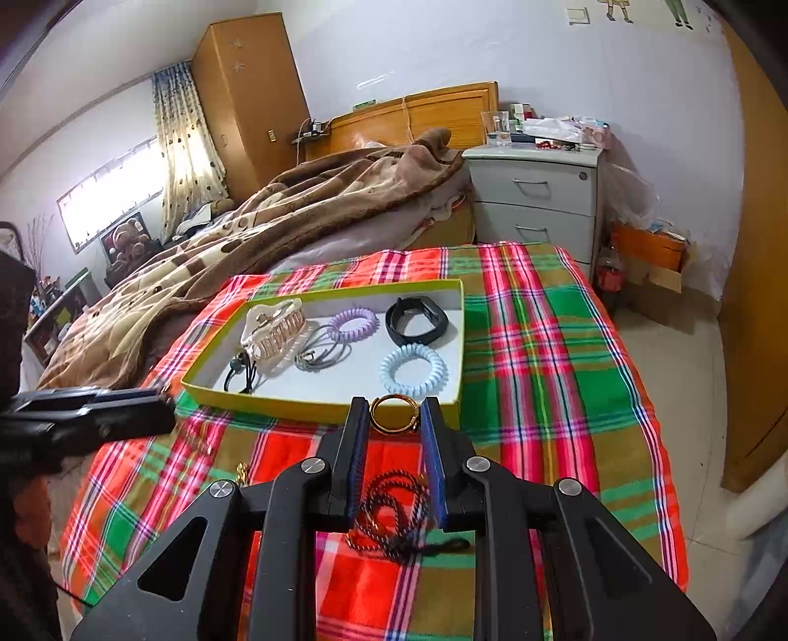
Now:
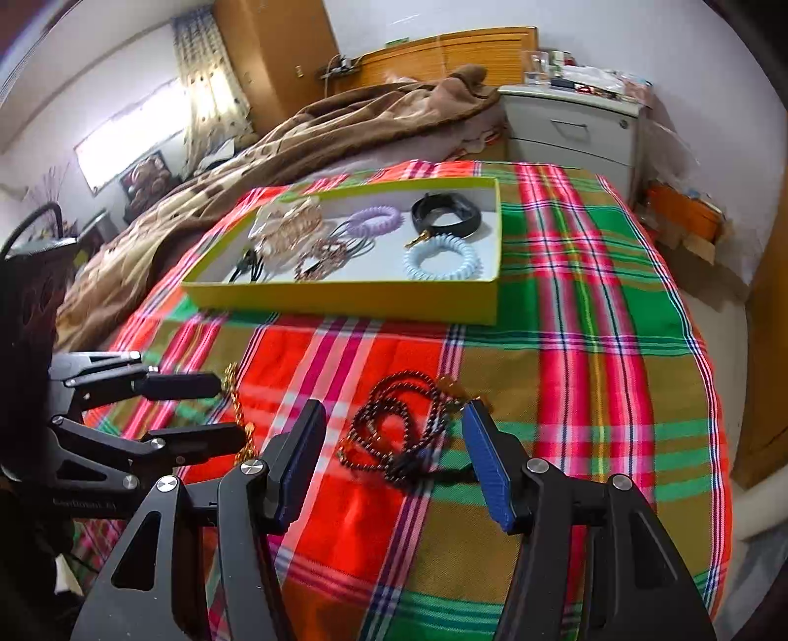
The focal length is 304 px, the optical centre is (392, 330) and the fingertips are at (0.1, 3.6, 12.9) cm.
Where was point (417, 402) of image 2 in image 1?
[403, 495]
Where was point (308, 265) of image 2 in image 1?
[297, 369]
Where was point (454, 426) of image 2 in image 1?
[433, 512]
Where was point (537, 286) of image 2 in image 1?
[498, 384]
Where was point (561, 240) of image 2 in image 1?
[521, 333]
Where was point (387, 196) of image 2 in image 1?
[363, 299]
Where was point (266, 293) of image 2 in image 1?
[264, 404]
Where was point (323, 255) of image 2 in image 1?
[310, 363]
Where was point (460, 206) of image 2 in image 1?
[429, 310]
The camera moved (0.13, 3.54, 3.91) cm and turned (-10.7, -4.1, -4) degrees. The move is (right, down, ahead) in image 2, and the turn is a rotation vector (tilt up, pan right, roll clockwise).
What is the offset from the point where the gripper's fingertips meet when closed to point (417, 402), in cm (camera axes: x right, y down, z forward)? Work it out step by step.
In image 1: (403, 495)
Lens distortion: too large to triangulate
Estimated depth ≈ 15.0 cm
Right of the camera = (x - centre x) * depth / focal length = (417 - 392) * 15.0 / 304 = 1.2 cm
Down from the camera = (y - centre y) * depth / focal length = (402 - 330) * 15.0 / 304 = 3.6 cm
Offset = (right, down, depth) - fingertips = (1.2, 3.6, 15.0) - (0.1, 3.6, 12.9) = (1.1, 0.0, 2.1) cm
Would the fingertips close on that exact spot? no
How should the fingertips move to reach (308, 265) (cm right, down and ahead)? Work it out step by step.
In image 1: (297, 369)
Lens distortion: too large to triangulate
Estimated depth ≈ 25.3 cm
Right of the camera ≈ -7.3 cm
Down from the camera ≈ -5.7 cm
Offset = (right, down, depth) - fingertips = (-7.3, -5.7, 25.3) - (0.1, 3.6, 12.9) = (-7.4, -9.3, 12.4) cm
Would the fingertips close on that exact spot? no
